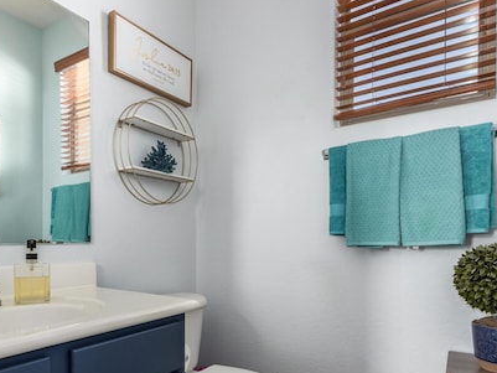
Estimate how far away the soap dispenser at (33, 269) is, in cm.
119.5
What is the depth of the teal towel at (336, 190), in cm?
165.7
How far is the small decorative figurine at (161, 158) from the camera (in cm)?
185.2
